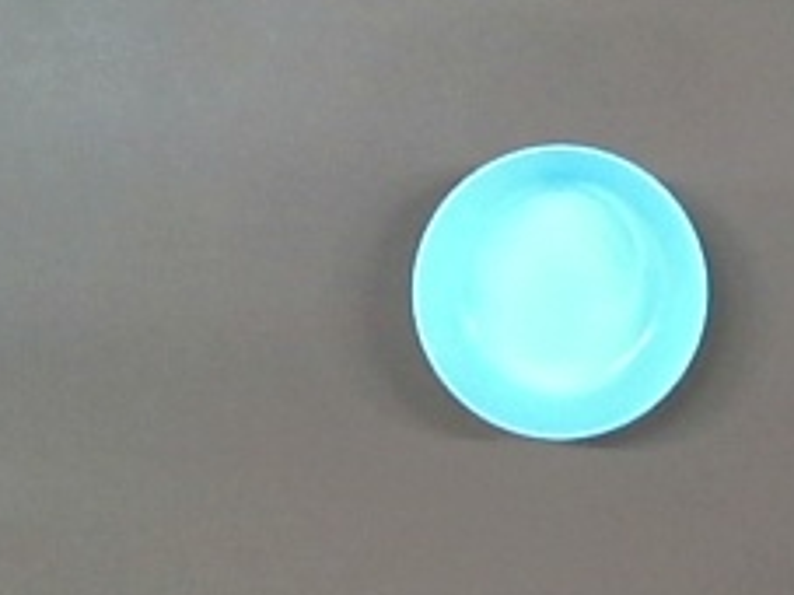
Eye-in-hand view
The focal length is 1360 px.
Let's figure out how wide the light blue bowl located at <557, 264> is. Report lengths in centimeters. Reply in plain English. Edge to edge, the light blue bowl located at <557, 264> spans 12.1 centimeters.
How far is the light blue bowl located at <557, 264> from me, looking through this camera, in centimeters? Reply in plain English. The distance between the lens and the light blue bowl located at <557, 264> is 59.1 centimeters.
